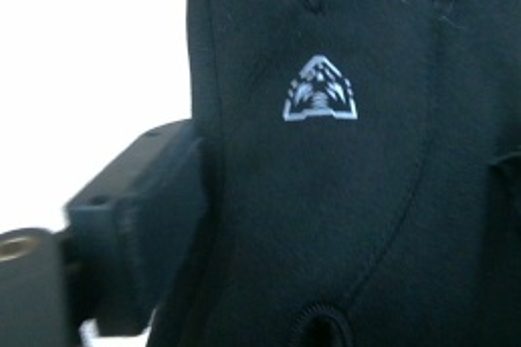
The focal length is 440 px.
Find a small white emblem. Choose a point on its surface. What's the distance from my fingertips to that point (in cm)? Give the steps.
Where the fingertips would meet: pixel (366, 165), depth ≈ 11.2 cm
Small white emblem: pixel (320, 97), depth ≈ 10.3 cm
Ahead = object depth − fingertip depth = 10.3 − 11.2 = -0.9 cm
Right of the fingertips ≈ -1.2 cm
Down from the fingertips ≈ -1.6 cm
Distance = √(ahead² + right² + down²) = √((-0.9)² + (-1.2)² + (-1.6)²) = 2.2 cm
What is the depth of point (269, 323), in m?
0.093
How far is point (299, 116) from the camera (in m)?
0.103
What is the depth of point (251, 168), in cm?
10.3
